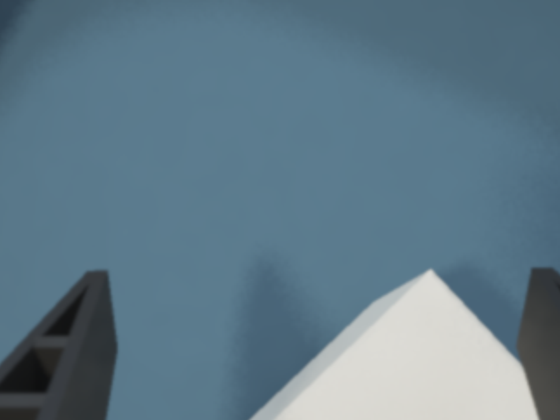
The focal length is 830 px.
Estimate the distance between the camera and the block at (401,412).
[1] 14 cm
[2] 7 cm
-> [1]
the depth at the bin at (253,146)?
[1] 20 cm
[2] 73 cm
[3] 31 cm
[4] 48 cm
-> [1]
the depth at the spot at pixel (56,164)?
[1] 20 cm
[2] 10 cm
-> [1]
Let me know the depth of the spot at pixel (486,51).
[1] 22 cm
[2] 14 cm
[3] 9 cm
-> [1]
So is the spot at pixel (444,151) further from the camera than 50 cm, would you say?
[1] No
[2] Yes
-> [1]
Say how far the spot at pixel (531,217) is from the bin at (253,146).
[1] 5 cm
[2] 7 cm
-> [2]
